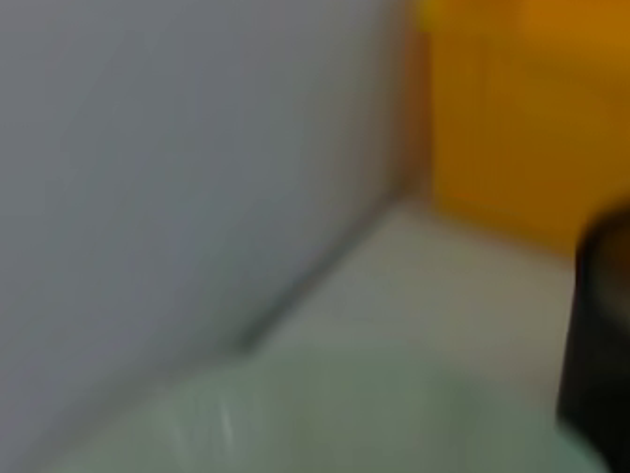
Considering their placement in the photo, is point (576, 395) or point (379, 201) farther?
point (379, 201)

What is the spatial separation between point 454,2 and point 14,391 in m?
0.253

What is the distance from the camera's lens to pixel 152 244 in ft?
1.455

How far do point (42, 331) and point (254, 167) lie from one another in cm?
11.8

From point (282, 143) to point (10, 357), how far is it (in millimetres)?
153

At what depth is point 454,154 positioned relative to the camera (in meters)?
0.556

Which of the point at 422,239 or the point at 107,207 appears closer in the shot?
the point at 107,207

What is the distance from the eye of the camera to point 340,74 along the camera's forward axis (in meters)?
0.512

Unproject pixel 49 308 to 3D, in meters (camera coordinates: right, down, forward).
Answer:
(-0.092, 0.025, 0.408)

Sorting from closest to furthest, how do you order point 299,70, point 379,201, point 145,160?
point 145,160
point 299,70
point 379,201

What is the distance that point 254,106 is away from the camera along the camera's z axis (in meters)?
0.465

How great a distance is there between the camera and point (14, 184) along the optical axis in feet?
1.218

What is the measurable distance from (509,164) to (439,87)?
50 mm

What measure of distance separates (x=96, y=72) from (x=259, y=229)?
0.141 metres

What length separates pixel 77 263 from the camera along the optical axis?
0.411 metres

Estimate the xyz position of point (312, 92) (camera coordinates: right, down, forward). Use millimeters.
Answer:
(-1, -63, 499)

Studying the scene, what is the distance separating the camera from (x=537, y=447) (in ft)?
1.314

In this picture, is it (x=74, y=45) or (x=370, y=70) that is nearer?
(x=74, y=45)

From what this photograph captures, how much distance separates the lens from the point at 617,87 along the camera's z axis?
479 millimetres

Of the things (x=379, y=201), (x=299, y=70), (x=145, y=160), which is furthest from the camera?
(x=379, y=201)

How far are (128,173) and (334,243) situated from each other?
155 millimetres

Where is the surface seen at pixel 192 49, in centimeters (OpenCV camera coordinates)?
(-4.4, -6.7, 41.8)

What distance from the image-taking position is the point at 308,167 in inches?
20.48
